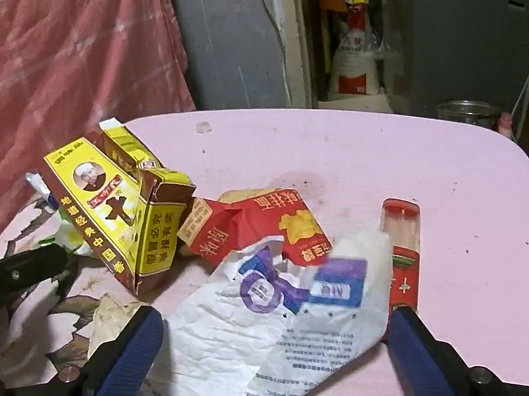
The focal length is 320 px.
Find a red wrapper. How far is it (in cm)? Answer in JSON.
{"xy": [260, 229], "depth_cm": 13.3}
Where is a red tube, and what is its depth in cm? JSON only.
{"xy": [403, 255], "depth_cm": 14.0}
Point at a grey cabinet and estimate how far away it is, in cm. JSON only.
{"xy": [454, 9], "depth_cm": 70.7}
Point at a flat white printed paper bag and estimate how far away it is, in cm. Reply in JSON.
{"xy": [275, 342], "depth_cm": 10.1}
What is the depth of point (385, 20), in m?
1.132
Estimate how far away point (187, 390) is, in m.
0.101
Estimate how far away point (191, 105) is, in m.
0.627
